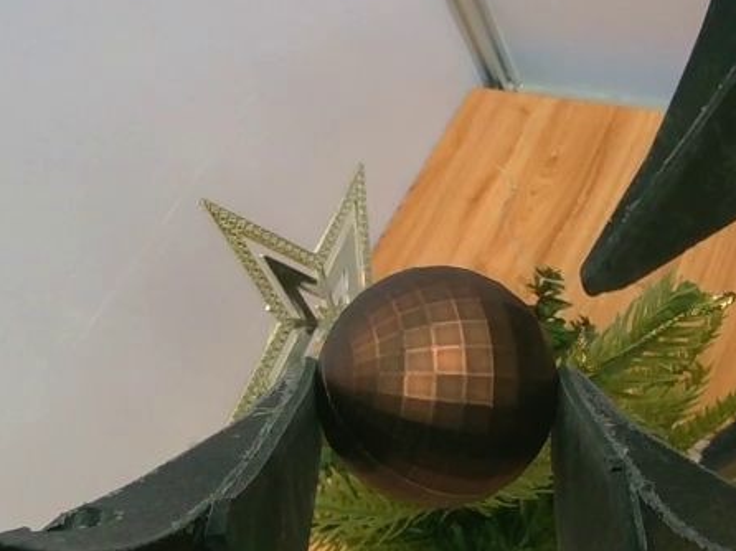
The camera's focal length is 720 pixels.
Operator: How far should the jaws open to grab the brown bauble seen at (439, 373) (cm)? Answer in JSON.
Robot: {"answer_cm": 4.3}
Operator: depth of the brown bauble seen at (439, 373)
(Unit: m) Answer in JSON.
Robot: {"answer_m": 0.125}
